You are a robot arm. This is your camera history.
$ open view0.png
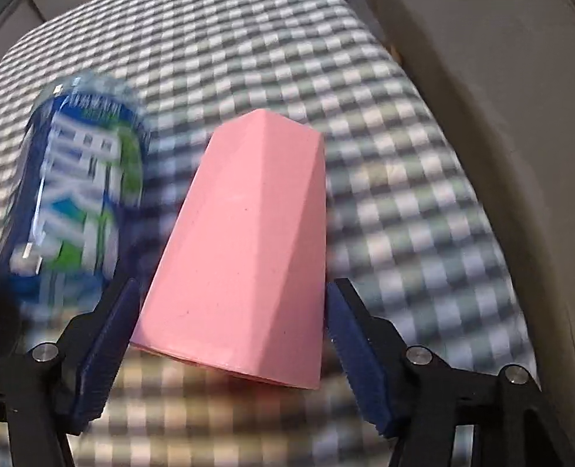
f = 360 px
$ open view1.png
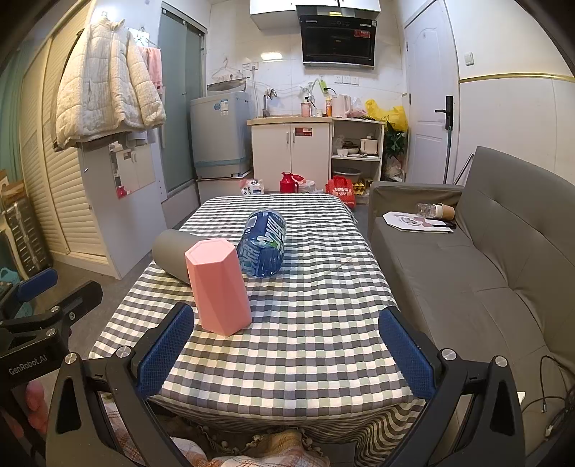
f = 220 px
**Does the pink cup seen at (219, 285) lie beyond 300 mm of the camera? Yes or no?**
No

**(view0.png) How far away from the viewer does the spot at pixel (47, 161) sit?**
Close to 120 mm.

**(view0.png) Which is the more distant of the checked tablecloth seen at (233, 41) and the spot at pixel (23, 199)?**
the checked tablecloth seen at (233, 41)

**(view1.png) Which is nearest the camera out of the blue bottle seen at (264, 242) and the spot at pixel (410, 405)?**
The nearer one is the spot at pixel (410, 405).

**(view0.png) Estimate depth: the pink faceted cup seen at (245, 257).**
Approximately 102 mm.

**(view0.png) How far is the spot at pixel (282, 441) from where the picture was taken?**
That's 130 mm.

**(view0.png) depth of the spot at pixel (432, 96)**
Its depth is about 603 mm.

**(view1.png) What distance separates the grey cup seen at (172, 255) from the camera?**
279 mm.

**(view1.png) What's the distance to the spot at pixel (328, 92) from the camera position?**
About 1867 mm from the camera.

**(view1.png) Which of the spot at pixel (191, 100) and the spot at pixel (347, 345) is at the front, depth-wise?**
Looks like the spot at pixel (347, 345).

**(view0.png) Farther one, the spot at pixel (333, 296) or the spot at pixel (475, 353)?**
That would be the spot at pixel (475, 353).

